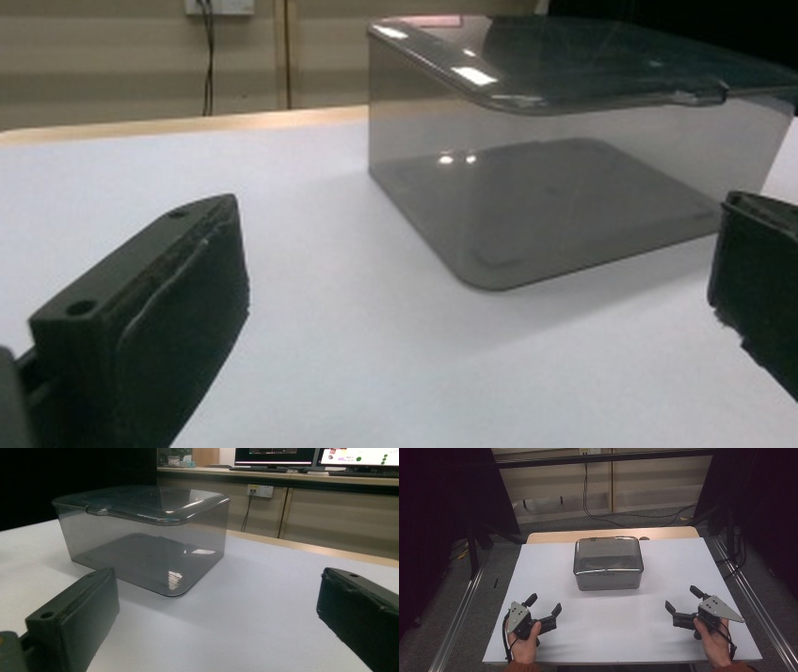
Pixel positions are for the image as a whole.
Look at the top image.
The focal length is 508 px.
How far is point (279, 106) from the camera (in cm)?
153.5
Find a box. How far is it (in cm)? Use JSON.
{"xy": [570, 145], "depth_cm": 23.0}
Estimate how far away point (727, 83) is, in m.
0.263
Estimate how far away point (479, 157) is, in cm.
22.9
